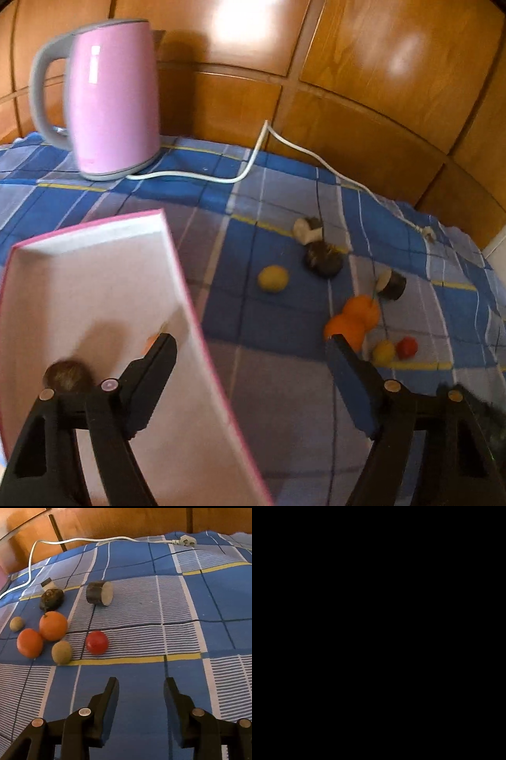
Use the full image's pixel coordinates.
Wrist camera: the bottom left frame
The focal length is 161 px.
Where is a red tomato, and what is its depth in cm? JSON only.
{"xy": [97, 642], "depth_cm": 16.2}
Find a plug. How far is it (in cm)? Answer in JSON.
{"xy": [185, 541], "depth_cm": 28.9}
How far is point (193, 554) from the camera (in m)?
0.241
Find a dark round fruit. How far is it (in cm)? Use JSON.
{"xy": [52, 598], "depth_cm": 22.8}
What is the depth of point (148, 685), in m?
0.145
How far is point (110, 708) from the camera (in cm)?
8.2
